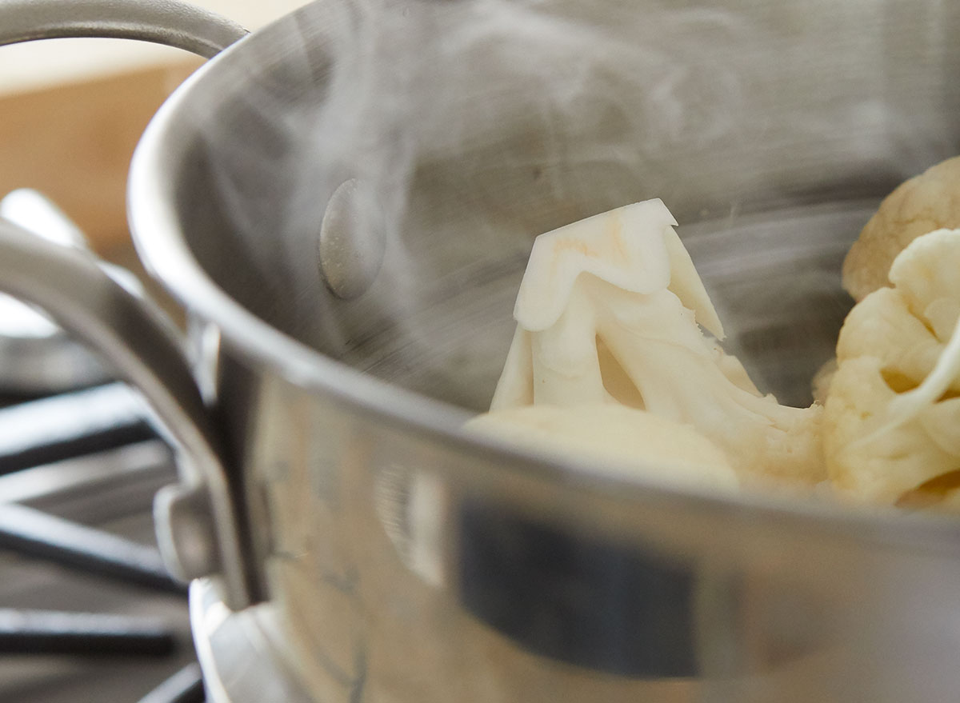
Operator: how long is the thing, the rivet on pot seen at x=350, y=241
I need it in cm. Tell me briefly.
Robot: Roughly 2.1 cm at its longest.
